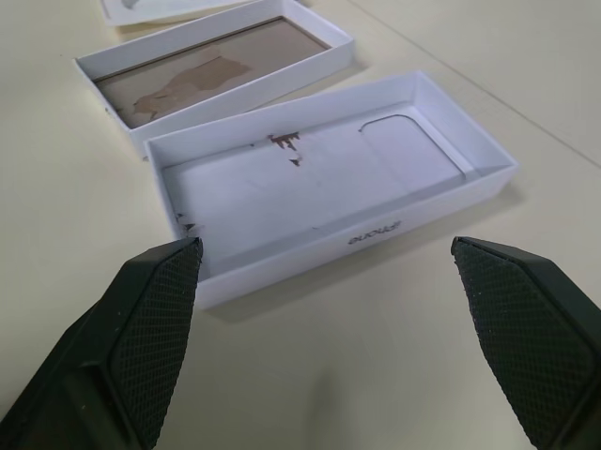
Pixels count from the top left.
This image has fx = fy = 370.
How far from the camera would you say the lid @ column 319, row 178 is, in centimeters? 22.2 centimeters
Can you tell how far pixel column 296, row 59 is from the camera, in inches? 11.6 inches
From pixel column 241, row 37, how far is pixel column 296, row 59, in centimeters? 5.4 centimeters
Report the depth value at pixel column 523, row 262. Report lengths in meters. 0.075 meters
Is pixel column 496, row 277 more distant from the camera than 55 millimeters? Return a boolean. True
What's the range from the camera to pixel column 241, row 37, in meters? 0.308 meters
